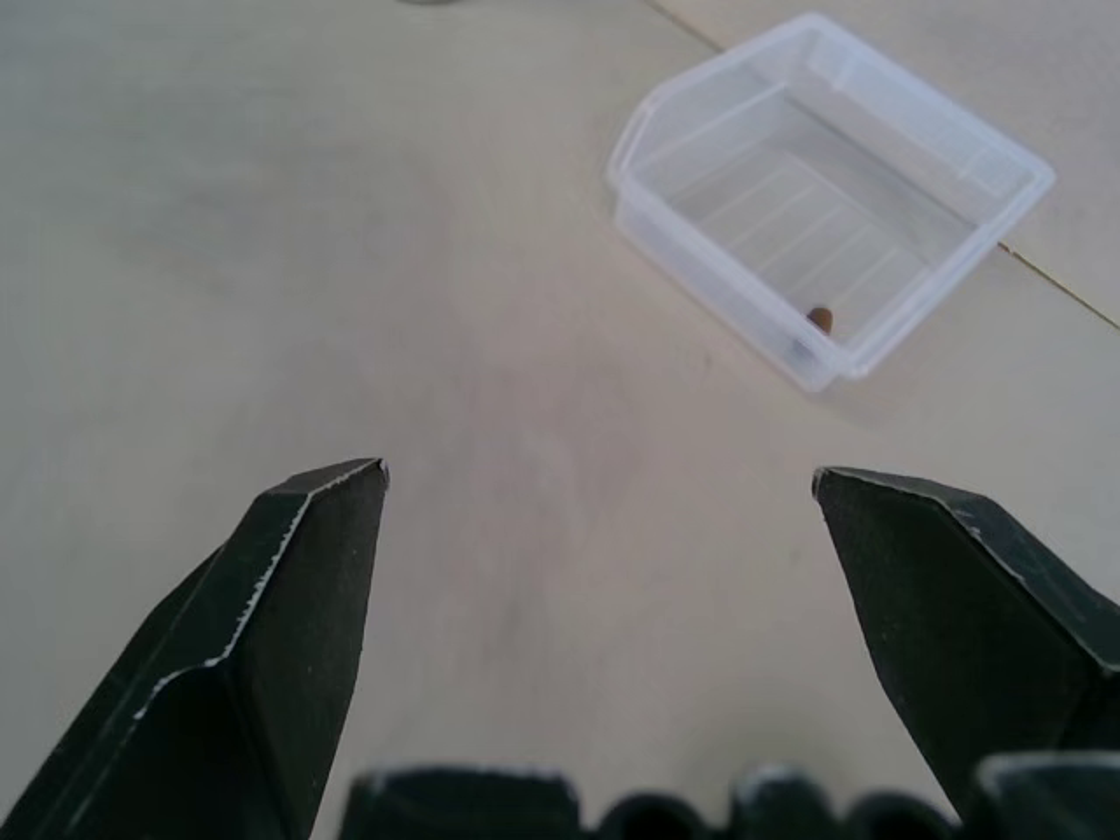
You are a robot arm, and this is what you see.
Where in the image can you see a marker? Marker not visible
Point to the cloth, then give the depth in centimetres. Cloth not visible
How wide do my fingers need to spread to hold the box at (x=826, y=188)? Roughly 10.8 centimeters
